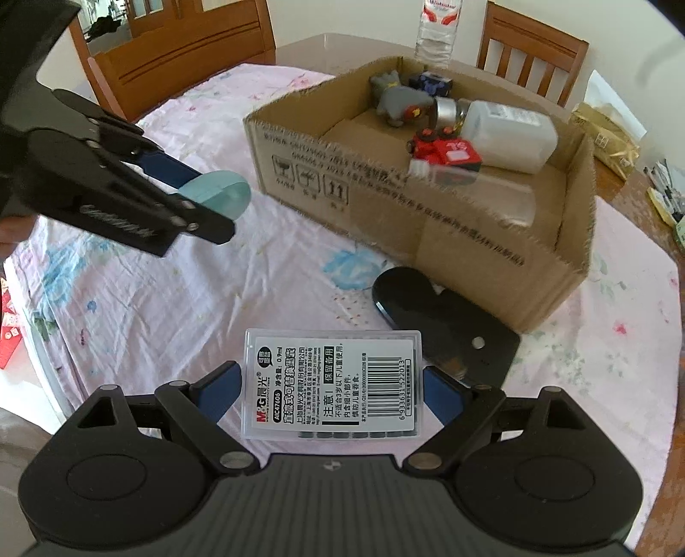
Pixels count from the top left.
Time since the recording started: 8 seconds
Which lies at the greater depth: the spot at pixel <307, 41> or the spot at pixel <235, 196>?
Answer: The spot at pixel <307, 41>
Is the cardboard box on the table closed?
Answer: No, the cardboard box is open at the top.
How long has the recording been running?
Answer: 8 seconds
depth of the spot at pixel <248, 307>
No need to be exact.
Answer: 8 inches
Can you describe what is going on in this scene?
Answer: A gripper holds a clear case with a white printed label above a table covered with a pale, patterned cloth. An open cardboard box with assorted small items stands behind it, and another gripper reaches in from the left holding a pale teal object. Wooden chairs are visible around the table.
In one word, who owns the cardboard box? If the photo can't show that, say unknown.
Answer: Unknown
